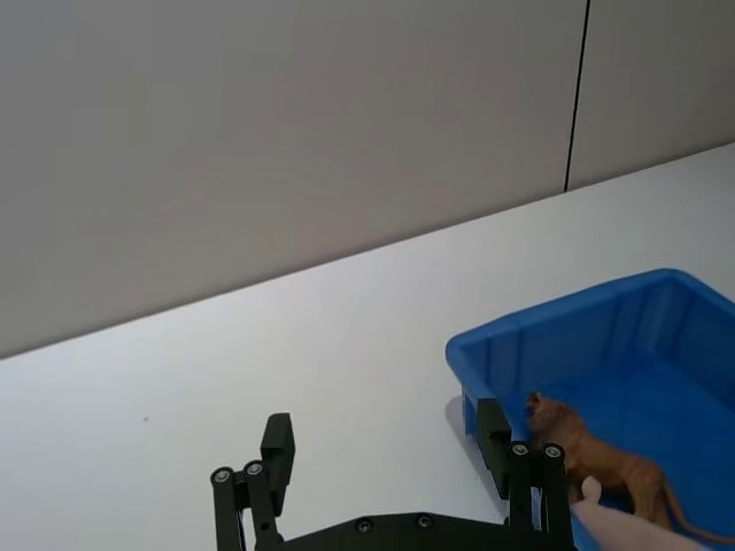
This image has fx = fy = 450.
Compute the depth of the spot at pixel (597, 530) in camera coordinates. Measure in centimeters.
about 20.3 cm

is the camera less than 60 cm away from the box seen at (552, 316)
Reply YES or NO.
YES

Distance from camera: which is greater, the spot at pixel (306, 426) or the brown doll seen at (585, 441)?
the spot at pixel (306, 426)

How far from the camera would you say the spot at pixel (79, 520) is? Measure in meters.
about 0.284 m

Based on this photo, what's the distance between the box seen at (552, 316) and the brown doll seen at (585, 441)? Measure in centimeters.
about 7.5 cm

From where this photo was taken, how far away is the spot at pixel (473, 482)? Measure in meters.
about 0.283 m

